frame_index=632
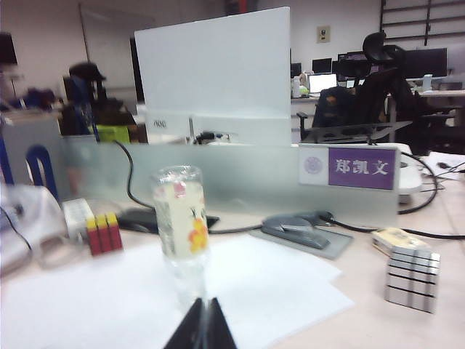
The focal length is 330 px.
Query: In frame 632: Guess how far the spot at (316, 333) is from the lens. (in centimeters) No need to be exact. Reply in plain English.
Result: 41 centimeters, roughly.
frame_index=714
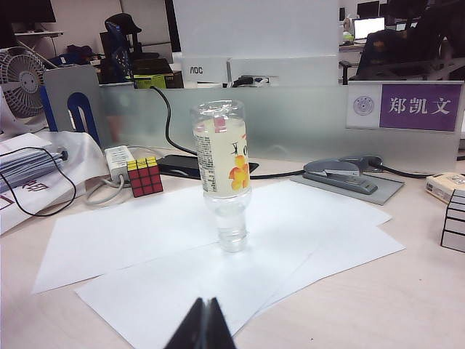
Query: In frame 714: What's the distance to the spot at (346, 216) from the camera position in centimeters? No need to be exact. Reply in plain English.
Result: Around 51 centimeters.
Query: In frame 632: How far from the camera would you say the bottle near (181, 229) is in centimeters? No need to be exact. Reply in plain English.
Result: Its depth is about 41 centimeters.
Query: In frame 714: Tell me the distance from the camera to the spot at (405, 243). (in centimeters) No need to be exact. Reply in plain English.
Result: 44 centimeters.
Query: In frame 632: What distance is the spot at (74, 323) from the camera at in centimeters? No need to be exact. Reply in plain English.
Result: The spot at (74, 323) sits about 46 centimeters away.
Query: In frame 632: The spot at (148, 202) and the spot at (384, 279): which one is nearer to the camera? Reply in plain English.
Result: Going with the spot at (384, 279).
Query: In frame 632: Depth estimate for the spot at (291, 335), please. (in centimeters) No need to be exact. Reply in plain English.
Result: Looks like 41 centimeters.
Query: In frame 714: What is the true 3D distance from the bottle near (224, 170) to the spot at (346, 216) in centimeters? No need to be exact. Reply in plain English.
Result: Roughly 23 centimeters.
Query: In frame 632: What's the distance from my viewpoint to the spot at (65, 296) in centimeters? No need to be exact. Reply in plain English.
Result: Roughly 52 centimeters.
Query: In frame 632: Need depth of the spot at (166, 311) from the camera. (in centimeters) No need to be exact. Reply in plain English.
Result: Maybe 47 centimeters.
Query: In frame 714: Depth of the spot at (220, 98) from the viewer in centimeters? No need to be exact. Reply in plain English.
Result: That's 77 centimeters.
